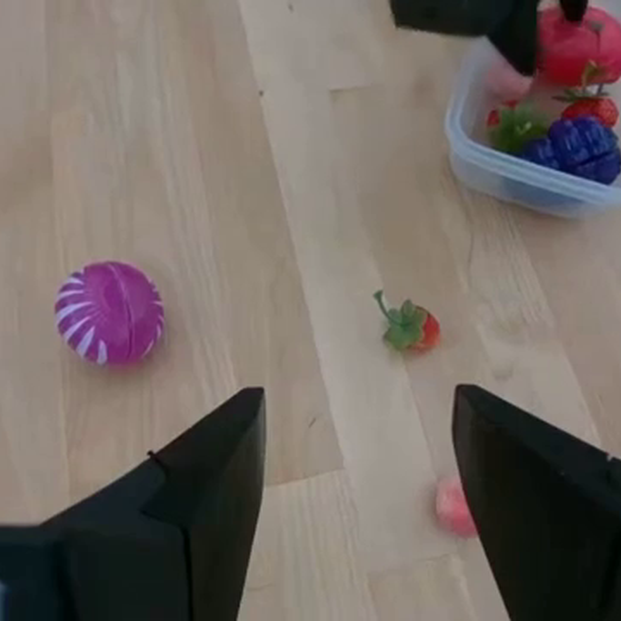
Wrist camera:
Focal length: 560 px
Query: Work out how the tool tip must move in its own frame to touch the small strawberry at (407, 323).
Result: 45 millimetres to the right, 57 millimetres down and 191 millimetres forward
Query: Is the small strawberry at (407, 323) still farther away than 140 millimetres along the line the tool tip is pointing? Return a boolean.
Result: true
